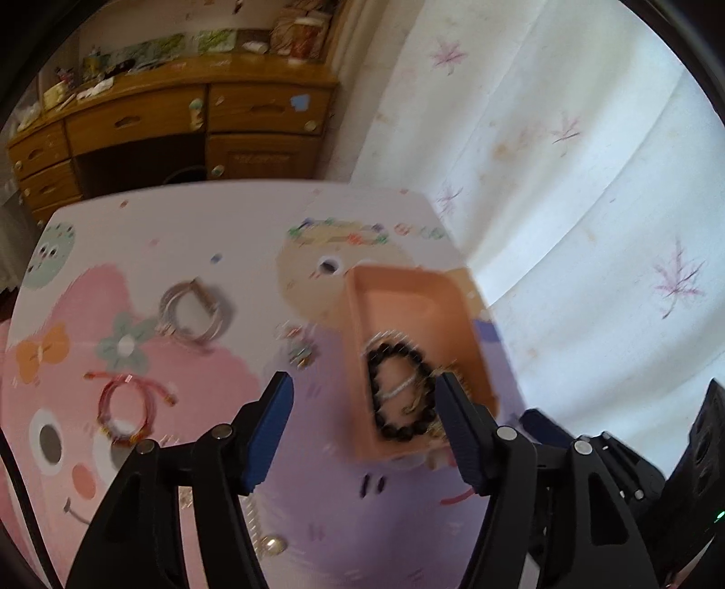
**Question:** What's the distance from my viewpoint to the surface at 411,94?
A) 7 in
B) 14 in
**Answer:** B

**Question:** How much further from the lens than the surface at 244,434 is the surface at 211,142?
A) 10 in
B) 7 in
C) 14 in
D) 21 in
**Answer:** D

**Question:** Distance from the surface at 244,434 to the surface at 461,350?
A) 10 in
B) 6 in
**Answer:** A

**Question:** Estimate depth: the surface at 382,420.
A) 14 in
B) 36 in
C) 23 in
D) 9 in
**Answer:** D

**Question:** What's the z-distance of the surface at 461,350 from the camera?
A) 16 in
B) 11 in
**Answer:** B

**Question:** depth from camera for the surface at 532,154
A) 17 in
B) 29 in
C) 49 in
D) 10 in
**Answer:** D

**Question:** The surface at 532,154 to the surface at 382,420, how far?
A) 9 in
B) 13 in
**Answer:** B

